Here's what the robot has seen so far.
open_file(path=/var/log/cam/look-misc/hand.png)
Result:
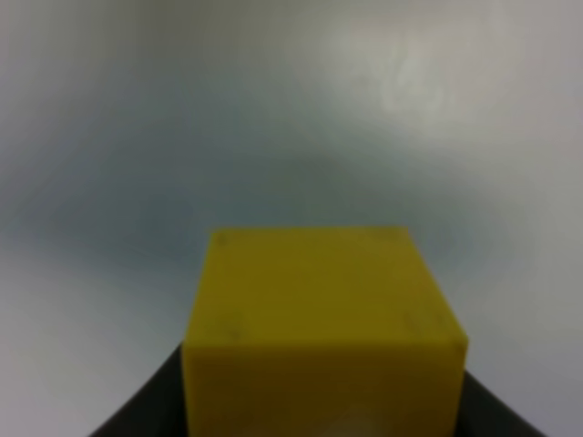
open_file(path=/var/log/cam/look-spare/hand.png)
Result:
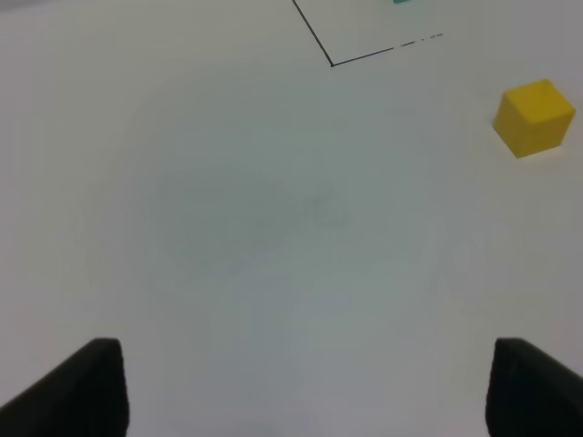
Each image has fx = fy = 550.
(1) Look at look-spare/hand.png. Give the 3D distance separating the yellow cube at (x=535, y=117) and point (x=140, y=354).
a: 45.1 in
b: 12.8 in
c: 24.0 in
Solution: b
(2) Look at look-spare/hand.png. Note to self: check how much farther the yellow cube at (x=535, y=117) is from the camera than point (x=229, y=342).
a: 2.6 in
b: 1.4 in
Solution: a
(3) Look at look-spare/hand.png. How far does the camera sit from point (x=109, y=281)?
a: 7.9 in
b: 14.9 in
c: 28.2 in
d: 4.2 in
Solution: b
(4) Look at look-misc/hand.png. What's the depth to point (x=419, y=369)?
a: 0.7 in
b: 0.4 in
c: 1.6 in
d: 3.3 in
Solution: d
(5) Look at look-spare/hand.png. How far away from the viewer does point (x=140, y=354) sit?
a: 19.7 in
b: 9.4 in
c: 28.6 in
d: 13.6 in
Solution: d
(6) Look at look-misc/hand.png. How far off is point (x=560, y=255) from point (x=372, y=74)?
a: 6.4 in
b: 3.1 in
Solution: b
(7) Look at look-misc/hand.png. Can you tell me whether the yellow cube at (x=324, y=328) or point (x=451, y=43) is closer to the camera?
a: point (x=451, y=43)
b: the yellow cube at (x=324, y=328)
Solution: b
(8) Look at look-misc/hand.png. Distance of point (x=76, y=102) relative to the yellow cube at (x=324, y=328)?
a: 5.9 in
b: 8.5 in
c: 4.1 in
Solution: c
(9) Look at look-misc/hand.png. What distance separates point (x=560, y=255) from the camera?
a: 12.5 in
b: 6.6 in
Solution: b
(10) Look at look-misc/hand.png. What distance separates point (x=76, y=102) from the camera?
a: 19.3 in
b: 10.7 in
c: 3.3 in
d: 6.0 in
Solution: d
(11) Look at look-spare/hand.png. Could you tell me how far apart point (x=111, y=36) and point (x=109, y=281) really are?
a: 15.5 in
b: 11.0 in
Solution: b
